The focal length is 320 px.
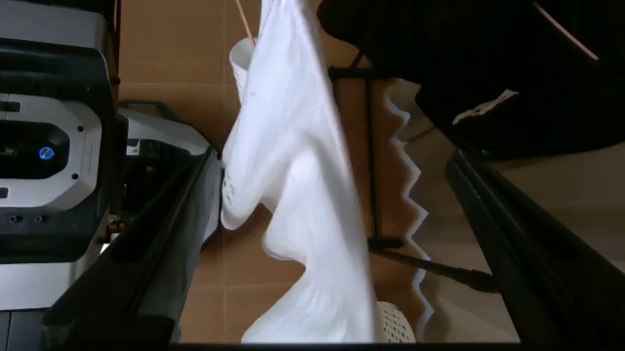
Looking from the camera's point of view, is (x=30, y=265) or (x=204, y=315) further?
(x=204, y=315)

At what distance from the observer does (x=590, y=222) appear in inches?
22.81

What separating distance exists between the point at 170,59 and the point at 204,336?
1.117m

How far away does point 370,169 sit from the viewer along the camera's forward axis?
1.333 meters

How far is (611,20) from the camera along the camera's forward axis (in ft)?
1.230

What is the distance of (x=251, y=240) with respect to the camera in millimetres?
1237

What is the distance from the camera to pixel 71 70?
0.416 metres

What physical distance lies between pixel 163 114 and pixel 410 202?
1.051 meters

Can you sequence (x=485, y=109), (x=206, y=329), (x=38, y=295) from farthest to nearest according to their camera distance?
1. (x=206, y=329)
2. (x=485, y=109)
3. (x=38, y=295)

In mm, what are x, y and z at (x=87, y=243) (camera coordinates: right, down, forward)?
(-282, 84, 394)

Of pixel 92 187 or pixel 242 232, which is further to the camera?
pixel 242 232

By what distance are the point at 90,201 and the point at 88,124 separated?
3.99 inches

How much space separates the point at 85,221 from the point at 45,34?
0.246 metres

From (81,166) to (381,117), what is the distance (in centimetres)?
116.2

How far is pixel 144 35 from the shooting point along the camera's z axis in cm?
130.3

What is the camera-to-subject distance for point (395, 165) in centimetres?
135.2

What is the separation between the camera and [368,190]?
1325mm

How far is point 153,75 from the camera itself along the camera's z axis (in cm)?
129.7

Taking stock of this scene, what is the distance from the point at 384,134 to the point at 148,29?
1.088 meters

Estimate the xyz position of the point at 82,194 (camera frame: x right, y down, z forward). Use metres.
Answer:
(-0.294, 0.022, 0.402)

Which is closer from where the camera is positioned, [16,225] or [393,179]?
[16,225]

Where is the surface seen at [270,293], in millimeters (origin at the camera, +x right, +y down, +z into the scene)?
(-152, 453, 1221)

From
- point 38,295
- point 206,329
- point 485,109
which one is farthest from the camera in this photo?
point 206,329
